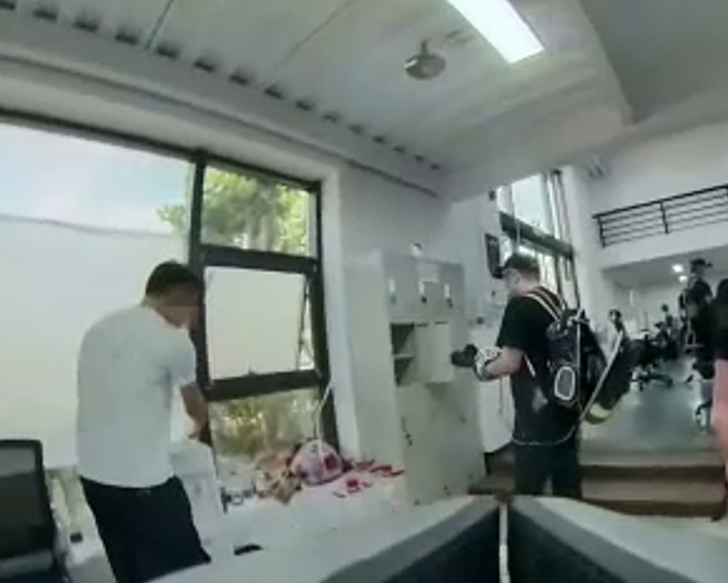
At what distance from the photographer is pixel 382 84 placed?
8.056 feet

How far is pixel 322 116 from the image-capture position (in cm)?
284.3

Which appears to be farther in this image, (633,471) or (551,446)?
(633,471)

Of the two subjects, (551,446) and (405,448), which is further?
(405,448)

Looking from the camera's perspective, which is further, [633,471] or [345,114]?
[345,114]

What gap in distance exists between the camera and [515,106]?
257.0 centimetres

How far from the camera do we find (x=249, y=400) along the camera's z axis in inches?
101.95

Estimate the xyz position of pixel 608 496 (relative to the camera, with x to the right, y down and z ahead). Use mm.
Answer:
(1437, 1309, 1812)

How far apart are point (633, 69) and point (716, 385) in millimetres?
2229

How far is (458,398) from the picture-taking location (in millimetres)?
2697

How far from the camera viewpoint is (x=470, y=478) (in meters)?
2.616

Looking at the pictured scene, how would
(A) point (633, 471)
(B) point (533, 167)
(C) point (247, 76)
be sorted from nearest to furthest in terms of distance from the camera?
(A) point (633, 471), (C) point (247, 76), (B) point (533, 167)

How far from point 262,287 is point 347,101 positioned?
57.25 inches

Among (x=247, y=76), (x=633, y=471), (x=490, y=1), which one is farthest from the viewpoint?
(x=247, y=76)

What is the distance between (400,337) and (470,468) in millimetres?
1165

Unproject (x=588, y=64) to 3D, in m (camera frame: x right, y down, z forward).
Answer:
(1.364, -1.559, 1.981)

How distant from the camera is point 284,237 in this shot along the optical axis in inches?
119.61

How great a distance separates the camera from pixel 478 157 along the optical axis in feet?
11.072

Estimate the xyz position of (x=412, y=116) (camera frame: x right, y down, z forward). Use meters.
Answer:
(0.320, -1.356, 2.813)

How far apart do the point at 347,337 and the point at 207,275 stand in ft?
3.393

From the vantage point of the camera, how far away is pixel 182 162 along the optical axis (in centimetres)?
262.2

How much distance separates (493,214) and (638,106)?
7.722 ft

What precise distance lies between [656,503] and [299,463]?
7.455 feet
